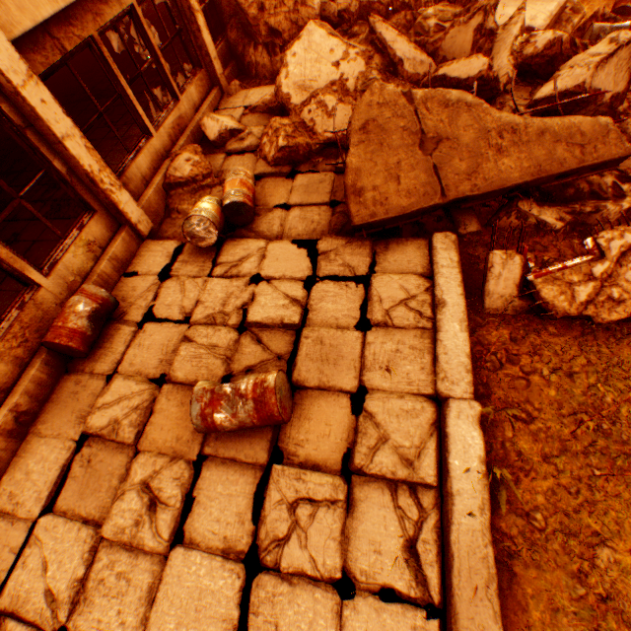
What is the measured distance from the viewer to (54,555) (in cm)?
323

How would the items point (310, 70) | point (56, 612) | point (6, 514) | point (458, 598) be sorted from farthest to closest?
1. point (310, 70)
2. point (6, 514)
3. point (56, 612)
4. point (458, 598)

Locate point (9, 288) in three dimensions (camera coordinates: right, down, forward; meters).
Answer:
(-4.99, -0.44, 5.14)

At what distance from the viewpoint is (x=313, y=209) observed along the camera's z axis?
18.4 ft

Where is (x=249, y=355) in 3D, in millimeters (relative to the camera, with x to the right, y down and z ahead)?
(-852, 519, 4098)

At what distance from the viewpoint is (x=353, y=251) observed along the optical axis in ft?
15.4

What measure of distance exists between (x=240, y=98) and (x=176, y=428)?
26.2 feet

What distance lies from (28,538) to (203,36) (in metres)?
9.56

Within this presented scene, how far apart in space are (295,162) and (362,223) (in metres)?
2.75

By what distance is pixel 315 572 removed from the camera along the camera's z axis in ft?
9.00

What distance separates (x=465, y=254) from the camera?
4559mm

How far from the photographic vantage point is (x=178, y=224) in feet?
20.1

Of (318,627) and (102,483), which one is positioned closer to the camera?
(318,627)

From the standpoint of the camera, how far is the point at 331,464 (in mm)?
3238

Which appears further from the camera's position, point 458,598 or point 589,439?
point 589,439

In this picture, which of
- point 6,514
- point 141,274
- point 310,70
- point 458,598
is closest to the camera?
point 458,598

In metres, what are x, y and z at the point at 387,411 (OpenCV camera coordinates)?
(0.77, 1.02, 3.35)

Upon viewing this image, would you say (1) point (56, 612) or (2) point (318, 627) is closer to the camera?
(2) point (318, 627)

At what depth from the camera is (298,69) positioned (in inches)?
253

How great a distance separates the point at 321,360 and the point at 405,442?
50.2 inches

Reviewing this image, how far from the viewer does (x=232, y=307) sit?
4559 millimetres

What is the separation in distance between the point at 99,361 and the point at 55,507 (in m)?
1.76

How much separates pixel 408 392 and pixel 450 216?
2.96 meters
